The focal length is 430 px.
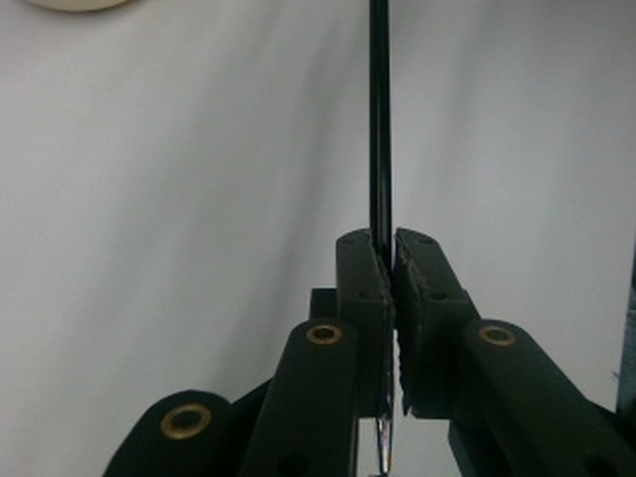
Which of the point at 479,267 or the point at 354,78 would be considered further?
the point at 354,78

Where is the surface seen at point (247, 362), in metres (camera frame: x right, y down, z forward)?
(-0.028, 0.050, 0.176)

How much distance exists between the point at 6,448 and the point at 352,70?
8.52 inches

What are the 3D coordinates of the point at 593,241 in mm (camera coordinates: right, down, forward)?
(121, 1, 181)

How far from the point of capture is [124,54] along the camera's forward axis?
0.221 m

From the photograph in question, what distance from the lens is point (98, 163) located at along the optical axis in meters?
0.205

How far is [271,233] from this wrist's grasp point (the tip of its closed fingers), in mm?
87

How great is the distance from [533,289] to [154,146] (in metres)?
0.182

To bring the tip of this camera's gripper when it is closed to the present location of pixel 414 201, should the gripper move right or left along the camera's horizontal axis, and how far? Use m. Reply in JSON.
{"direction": "right", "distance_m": 0.026}

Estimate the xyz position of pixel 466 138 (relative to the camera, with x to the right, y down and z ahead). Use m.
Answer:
(0.069, -0.047, 0.198)

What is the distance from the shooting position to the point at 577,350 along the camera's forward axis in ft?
0.554

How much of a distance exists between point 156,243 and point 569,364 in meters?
0.181

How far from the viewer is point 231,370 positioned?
17.6 cm

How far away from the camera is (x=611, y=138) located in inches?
7.64

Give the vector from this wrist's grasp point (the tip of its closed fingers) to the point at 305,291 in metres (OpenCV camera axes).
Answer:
(-0.022, 0.015, 0.070)

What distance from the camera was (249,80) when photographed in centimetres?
21.3

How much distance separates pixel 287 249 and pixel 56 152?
0.119 meters

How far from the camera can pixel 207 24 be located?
0.223m

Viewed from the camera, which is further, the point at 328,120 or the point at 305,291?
the point at 328,120

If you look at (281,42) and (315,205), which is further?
(281,42)

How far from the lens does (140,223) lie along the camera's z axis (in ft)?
0.642

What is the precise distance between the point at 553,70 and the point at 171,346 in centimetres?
21.9

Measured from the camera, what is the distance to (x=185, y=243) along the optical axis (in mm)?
192

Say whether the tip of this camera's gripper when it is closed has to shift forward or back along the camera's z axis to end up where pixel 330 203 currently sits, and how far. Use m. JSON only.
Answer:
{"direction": "forward", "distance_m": 0.080}
